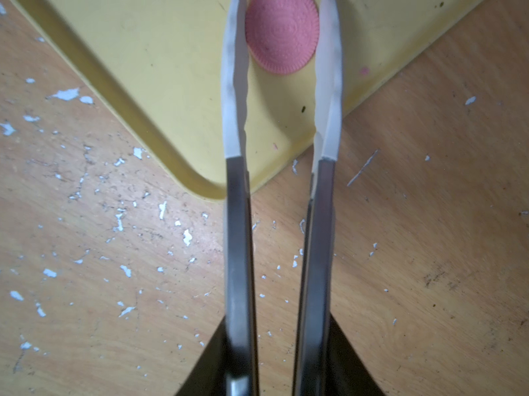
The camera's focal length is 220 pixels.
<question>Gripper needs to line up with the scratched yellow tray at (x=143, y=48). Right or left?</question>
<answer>left</answer>
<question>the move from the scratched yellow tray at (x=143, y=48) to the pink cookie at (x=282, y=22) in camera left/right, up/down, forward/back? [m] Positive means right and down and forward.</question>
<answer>[+0.077, -0.015, +0.002]</answer>
